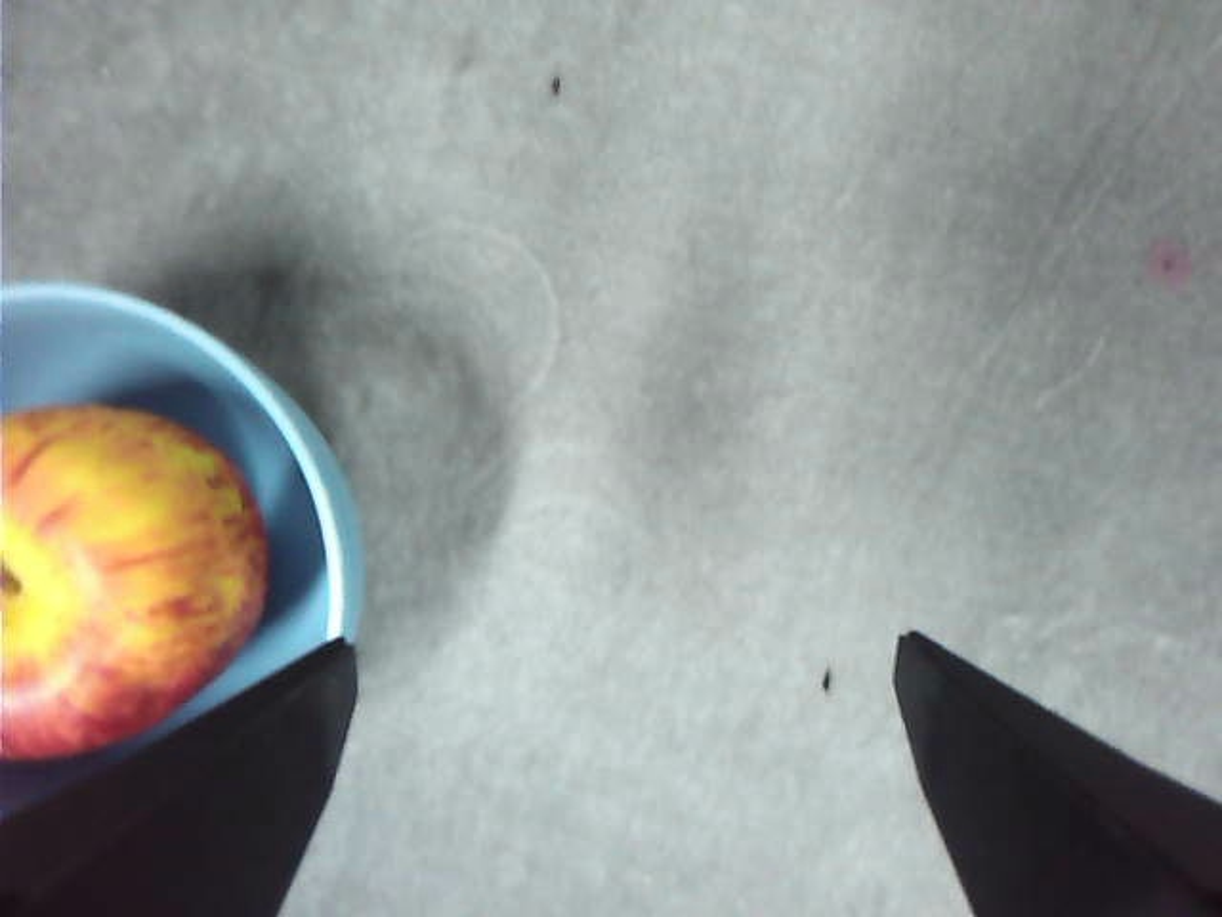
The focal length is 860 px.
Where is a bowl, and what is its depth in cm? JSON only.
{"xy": [79, 344], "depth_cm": 19.7}
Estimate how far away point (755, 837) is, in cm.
21.9
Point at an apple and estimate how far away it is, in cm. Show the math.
Position in the image: (134, 535)
Edges: (133, 409), (133, 732)
Size in the image = 732 - 409 = 323 px
Physical size ≈ 6.7 cm
Distance = focal length · physical size / size in the image = 860 · 6.7 / 323 = 17.8 cm
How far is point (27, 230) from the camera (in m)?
0.228
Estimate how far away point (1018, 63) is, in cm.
21.5
